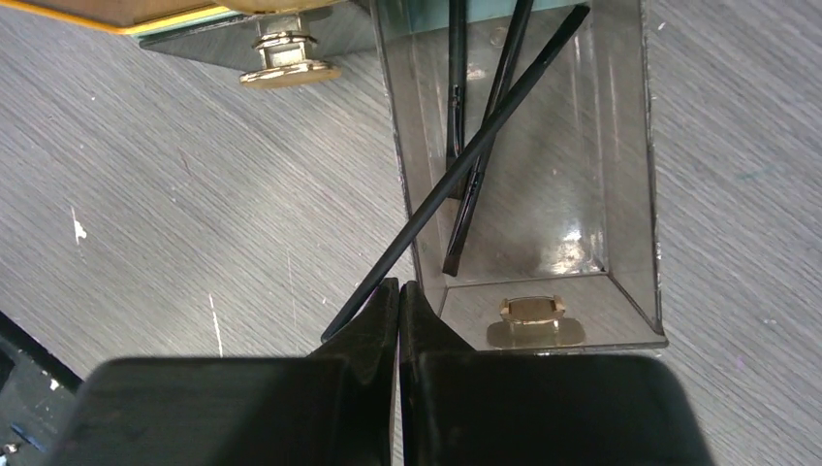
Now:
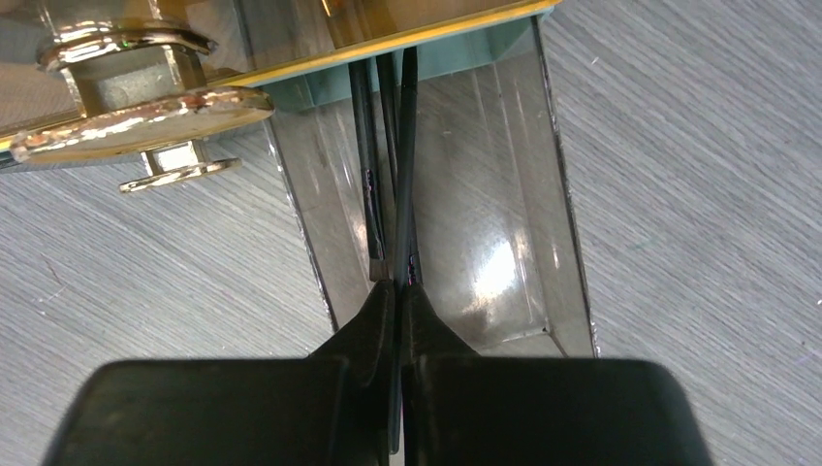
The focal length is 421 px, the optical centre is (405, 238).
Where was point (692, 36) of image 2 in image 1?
out of view
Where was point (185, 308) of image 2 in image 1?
[289, 205]
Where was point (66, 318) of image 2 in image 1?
[191, 206]
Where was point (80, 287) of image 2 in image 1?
[205, 179]
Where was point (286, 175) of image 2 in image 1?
[388, 81]
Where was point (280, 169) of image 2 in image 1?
[384, 76]
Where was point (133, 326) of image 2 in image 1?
[244, 218]
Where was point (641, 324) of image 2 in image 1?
[741, 262]
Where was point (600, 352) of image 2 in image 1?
[691, 288]
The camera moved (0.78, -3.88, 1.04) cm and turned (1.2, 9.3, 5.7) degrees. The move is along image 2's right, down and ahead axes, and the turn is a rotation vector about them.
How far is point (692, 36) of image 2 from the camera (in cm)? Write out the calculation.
Match in image 1: out of view, so can't triangulate
Depth ≈ 16.5 cm
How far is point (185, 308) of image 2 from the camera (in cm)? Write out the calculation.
Match in image 1: (289, 205)
Lens distortion: small
With the camera's turn undone = (289, 205) rotated by (-1.2, -9.3, -5.7) degrees = (209, 228)
Parallax in y = 228 - 308 = -80 px
Pixels from centre = 228 - 238 = -10 px
Depth = (focal length × move down - pixels from centre × move ahead) / parallax = (421 × (-3.88) - (-10) × 1.04) / (-80) = (-1633.48 - (-10.4)) / (-80) = -1623.08 / (-80) = 20.3 cm
